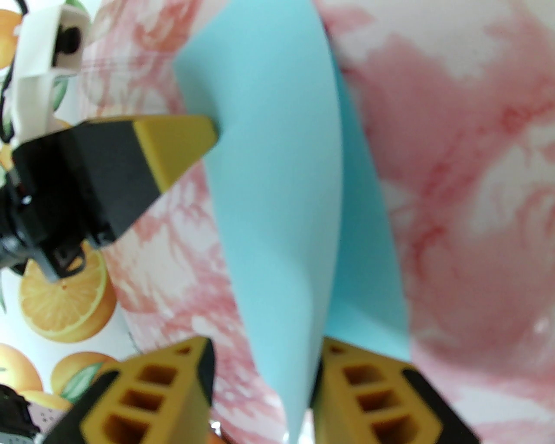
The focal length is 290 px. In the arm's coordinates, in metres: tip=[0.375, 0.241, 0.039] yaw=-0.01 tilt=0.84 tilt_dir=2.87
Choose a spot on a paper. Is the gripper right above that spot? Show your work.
Paper: pixel (278, 182)
Spot straight below the gripper: (332, 312)
Error right in the image ≈ -0.029 m
Error up in the image ≈ 0.052 m
Image right, in the arm's axes = (cos(yaw), sin(yaw)) = (cos(-0.01), sin(-0.01)) = (1.000, -0.010)
Image up, in the arm's axes = (-sin(yaw), cos(yaw)) = (0.010, 1.000)
Move = error right × image right + error up × image up = -0.029 × (1.000, -0.010) + 0.052 × (0.010, 1.000) = (-0.028, 0.052) m
Target = tip + move = (0.375, 0.241) + (-0.028, 0.052) = (0.347, 0.293) m
Length of the move = √((-0.028)² + 0.052²) = 0.059 m
Lined up (within 0.02 m)? 0.059 ≥ 0.02, so no
